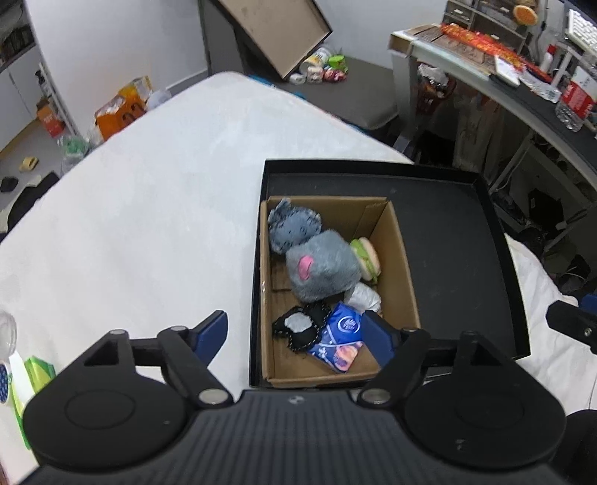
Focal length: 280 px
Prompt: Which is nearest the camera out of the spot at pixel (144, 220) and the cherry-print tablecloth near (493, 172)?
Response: No cherry-print tablecloth in this image

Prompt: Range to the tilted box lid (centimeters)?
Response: Around 63.5 cm

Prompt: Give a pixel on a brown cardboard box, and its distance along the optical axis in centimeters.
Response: (404, 269), 28.4 cm

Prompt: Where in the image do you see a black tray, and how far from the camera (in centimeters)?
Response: (466, 238), 41.5 cm

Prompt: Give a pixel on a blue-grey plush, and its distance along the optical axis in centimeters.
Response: (293, 225), 33.0 cm

